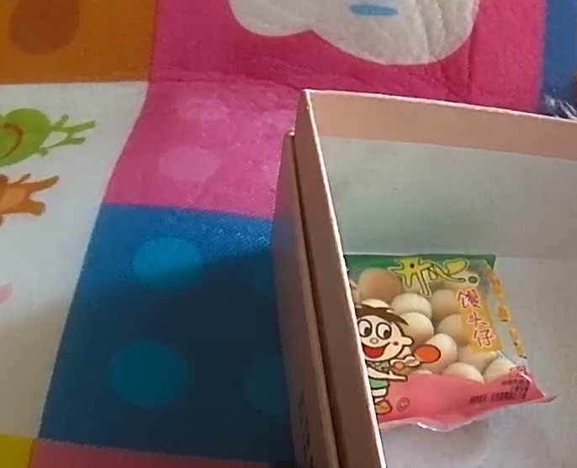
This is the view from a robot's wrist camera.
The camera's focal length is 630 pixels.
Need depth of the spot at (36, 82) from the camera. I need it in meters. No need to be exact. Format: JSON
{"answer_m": 0.29}

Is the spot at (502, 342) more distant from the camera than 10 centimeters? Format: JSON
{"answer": true}

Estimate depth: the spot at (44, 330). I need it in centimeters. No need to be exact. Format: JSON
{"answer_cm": 18}

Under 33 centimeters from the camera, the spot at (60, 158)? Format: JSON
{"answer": true}

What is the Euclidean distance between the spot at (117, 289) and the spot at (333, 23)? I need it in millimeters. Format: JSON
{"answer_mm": 177}

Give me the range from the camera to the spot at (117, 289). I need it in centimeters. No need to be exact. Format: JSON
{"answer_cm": 20}

